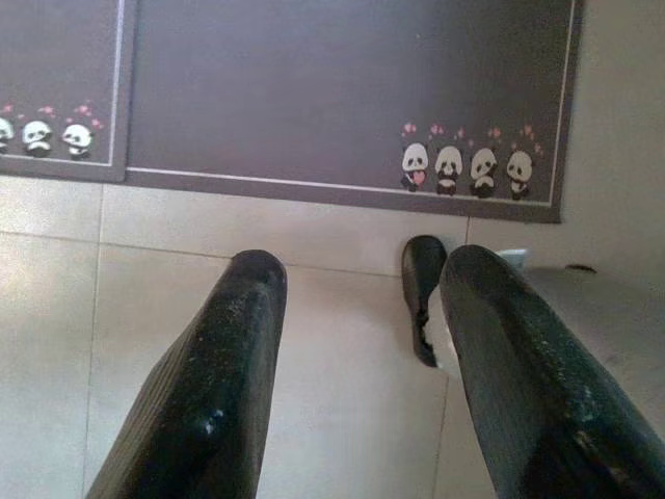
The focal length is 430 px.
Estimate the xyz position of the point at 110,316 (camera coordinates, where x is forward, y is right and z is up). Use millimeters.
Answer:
(686, -369, -112)

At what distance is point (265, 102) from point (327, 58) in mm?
117

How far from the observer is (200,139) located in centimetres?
66.3

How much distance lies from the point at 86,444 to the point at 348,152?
651mm

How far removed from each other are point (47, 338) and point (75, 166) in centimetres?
28.7

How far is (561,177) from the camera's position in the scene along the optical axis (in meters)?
0.64

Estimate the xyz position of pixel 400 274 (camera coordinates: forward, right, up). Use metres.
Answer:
(0.659, 0.100, -0.042)

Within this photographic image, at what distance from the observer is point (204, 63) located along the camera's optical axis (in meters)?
0.66

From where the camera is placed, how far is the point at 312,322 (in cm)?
67.1

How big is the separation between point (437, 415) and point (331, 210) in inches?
14.39

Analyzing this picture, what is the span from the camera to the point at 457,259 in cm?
9.9

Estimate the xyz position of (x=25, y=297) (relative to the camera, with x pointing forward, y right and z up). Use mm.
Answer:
(691, -513, -82)

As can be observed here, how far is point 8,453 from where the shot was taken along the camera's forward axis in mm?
713

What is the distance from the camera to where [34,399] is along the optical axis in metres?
0.70

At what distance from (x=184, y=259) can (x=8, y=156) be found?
0.33 m

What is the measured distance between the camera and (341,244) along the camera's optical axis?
0.66 metres

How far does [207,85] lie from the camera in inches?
25.89

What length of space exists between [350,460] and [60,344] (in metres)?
0.51
